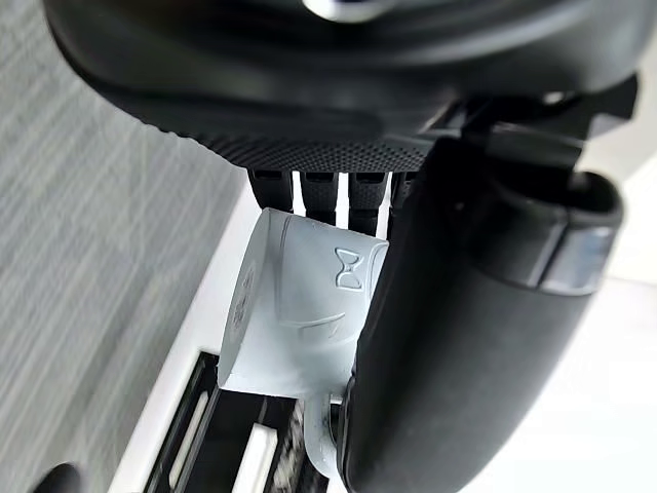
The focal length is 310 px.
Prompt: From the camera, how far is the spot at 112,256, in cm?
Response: About 89.8 cm.

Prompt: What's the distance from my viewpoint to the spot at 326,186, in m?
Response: About 0.119 m.

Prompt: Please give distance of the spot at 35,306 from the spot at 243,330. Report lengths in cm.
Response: About 95.2 cm.

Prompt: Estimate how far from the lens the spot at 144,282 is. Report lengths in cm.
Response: About 103.2 cm.

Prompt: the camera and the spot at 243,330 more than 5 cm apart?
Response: Yes.

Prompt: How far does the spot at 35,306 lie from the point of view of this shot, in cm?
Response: About 72.9 cm.

